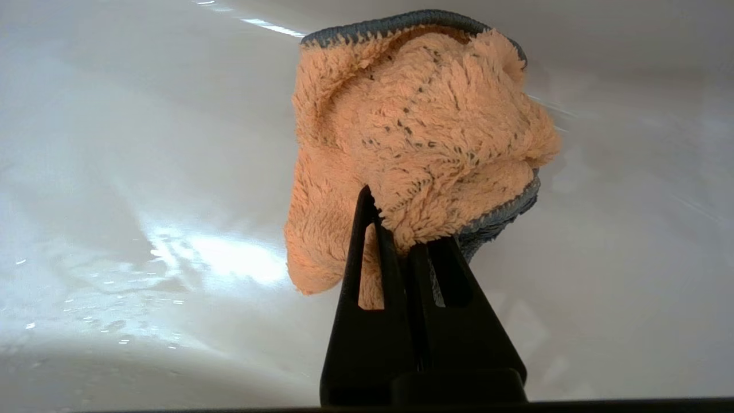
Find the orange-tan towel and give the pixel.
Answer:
(424,127)

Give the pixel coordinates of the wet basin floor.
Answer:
(143, 189)

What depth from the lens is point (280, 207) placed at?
0.702 feet
